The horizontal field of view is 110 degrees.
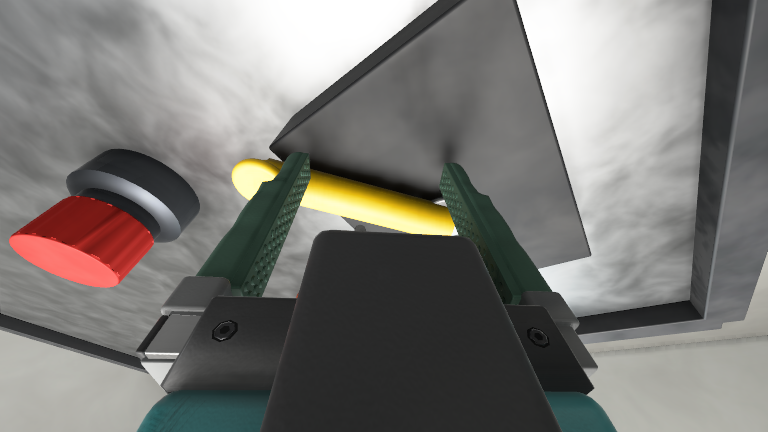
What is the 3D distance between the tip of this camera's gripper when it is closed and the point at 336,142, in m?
0.034

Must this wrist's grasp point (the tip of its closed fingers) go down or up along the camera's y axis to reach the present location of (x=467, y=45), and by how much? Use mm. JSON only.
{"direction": "up", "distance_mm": 55}

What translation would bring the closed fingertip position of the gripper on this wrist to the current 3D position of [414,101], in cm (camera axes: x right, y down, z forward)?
(2.2, -3.6, -1.4)

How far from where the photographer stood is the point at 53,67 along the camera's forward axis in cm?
21.1

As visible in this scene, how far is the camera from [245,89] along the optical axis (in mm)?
208

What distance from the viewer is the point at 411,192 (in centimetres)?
19.8

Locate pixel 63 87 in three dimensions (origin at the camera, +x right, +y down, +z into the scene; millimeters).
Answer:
(-264, -106, 222)

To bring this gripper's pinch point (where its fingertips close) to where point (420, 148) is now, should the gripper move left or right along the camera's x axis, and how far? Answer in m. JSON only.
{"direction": "right", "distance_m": 0.028}

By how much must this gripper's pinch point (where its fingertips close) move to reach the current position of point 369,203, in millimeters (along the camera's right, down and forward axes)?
(-5, 20, 9)

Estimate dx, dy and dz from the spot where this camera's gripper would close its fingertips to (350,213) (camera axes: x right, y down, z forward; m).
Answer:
(-0.018, 0.026, 0.012)

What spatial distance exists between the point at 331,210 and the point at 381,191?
35mm

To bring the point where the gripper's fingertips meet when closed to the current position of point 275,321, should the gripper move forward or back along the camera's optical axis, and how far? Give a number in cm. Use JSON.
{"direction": "back", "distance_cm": 10.8}

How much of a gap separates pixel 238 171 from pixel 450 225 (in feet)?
0.455

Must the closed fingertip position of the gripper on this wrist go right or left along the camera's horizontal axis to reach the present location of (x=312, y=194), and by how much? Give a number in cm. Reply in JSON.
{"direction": "left", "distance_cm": 4.1}

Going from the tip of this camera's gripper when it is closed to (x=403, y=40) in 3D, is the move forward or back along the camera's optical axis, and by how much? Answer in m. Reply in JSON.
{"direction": "back", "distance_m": 0.027}

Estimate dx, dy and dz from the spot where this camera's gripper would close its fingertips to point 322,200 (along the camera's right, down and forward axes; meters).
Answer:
(-0.035, 0.018, 0.007)

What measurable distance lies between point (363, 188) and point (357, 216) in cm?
1.9

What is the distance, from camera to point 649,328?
0.348 meters

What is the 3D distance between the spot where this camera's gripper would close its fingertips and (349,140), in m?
0.028

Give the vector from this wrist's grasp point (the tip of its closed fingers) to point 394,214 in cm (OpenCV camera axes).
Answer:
(1.1, 2.7, 1.1)
